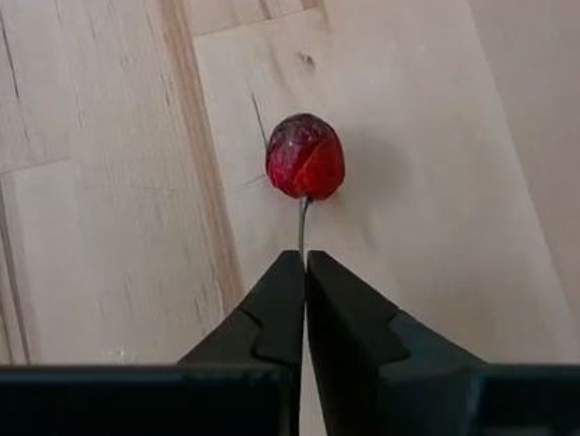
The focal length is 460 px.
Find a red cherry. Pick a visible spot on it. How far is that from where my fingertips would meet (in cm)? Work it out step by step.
Where the fingertips would meet: pixel (312, 275), depth ≈ 11.0 cm
Red cherry: pixel (305, 161), depth ≈ 12.0 cm
Forward = object depth - fingertip depth = 12.0 - 11.0 = 1.0 cm
Right of the fingertips ≈ -0.1 cm
Down from the fingertips ≈ -2.8 cm
Distance = sqrt(forward^2 + right^2 + down^2) = sqrt(1.0^2 + (-0.1)^2 + (-2.8)^2) = 3.0 cm
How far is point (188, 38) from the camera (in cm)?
14.4
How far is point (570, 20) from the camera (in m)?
0.138
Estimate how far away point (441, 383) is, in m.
0.043
